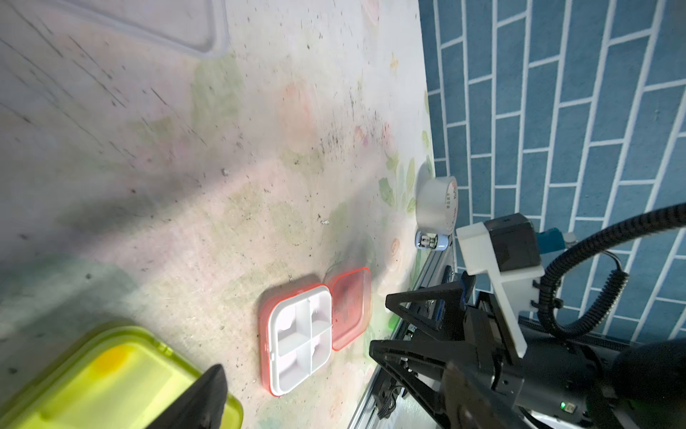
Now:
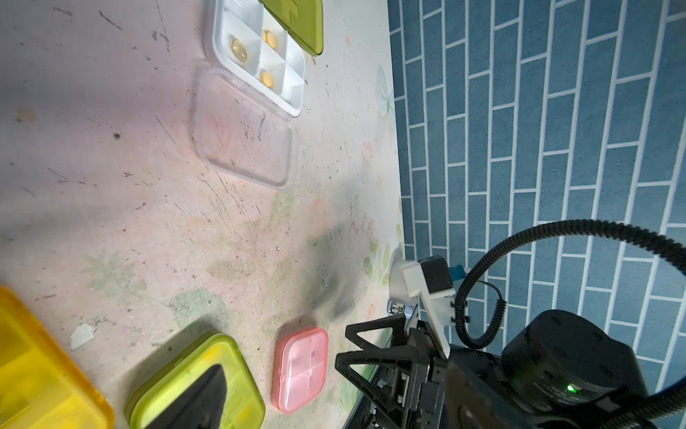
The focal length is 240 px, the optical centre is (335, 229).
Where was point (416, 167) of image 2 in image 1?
[448, 42]
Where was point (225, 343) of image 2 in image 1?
[127, 345]
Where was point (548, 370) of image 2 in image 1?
moved
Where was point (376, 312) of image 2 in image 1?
[401, 248]
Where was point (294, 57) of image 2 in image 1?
out of view
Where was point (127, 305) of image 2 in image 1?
out of view
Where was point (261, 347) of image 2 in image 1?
[226, 325]
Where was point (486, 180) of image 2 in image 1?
[561, 37]
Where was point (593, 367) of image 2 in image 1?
moved
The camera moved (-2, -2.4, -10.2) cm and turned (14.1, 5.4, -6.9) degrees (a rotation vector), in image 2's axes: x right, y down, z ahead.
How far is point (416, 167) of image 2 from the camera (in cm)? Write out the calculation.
Same point in image 1: (448, 42)
Lens distortion: small, but non-square pixels can throw off triangulation
Depth ≈ 59.2 cm
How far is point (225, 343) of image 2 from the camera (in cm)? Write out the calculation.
Same point in image 1: (127, 345)
Lens distortion: small, but non-square pixels can throw off triangulation
Depth ≈ 18.2 cm
